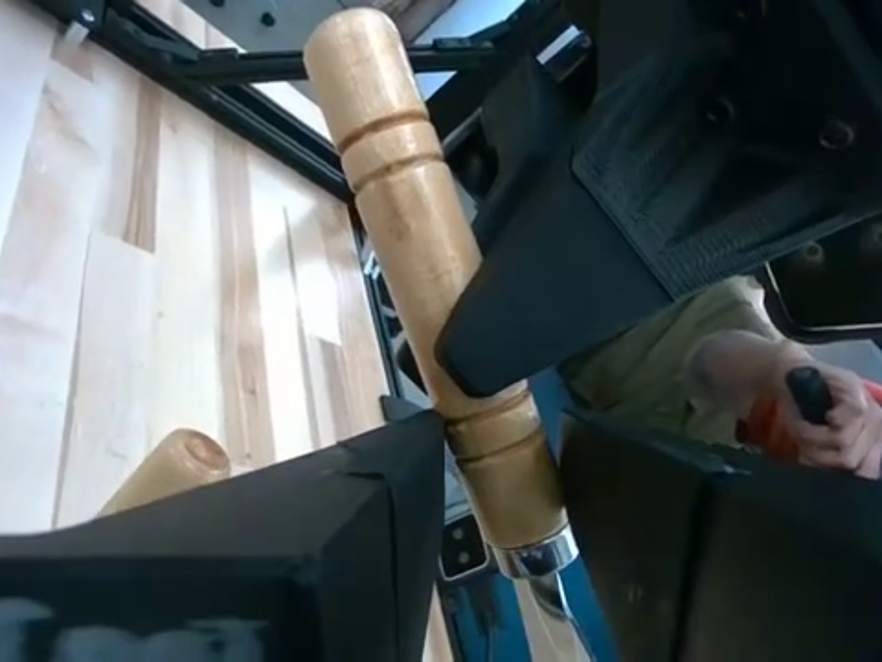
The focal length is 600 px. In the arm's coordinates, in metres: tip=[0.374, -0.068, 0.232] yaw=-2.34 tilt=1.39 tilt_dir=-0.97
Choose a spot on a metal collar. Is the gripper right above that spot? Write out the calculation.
Metal collar: at (539, 556)
Going straight down, the gripper lands at: (503, 440)
Gap right in the image ≈ 0.013 m
Gap up in the image ≈ -0.015 m
Image right, in the arm's axes = (cos(yaw), sin(yaw)) = (cos(-2.34), sin(-2.34)) = (-0.696, -0.718)
Image up, in the arm's axes = (-sin(yaw), cos(yaw)) = (0.718, -0.696)
Move = gap right · image right + gap up · image up = 0.013 · (-0.696, -0.718) + (-0.015) · (0.718, -0.696) = (-0.020, 0.001) m
New position = tip + move = (0.374, -0.068) + (-0.020, 0.001) = (0.354, -0.067) m
Distance to move = √((-0.020)² + 0.001²) = 0.02002 m
Lined up (within 0.02 m)? 0.02002 ≥ 0.02, so no
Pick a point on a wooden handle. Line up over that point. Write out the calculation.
Wooden handle: at (410, 205)
Going straight down, the gripper lands at: (503, 440)
Gap right in the image ≈ -0.040 m
Gap up in the image ≈ 0.014 m
Image right, in the arm's axes = (cos(yaw), sin(yaw)) = (cos(-2.34), sin(-2.34)) = (-0.696, -0.718)
Image up, in the arm's axes = (-sin(yaw), cos(yaw)) = (0.718, -0.696)
Move = gap right · image right + gap up · image up = -0.040 · (-0.696, -0.718) + 0.014 · (0.718, -0.696) = (0.038, 0.019) m
New position = tip + move = (0.374, -0.068) + (0.038, 0.019) = (0.412, -0.049) m
Distance to move = √(0.038² + 0.019²) = 0.042 m
Already lined up (within 0.02 m)? 0.042 ≥ 0.02, so no
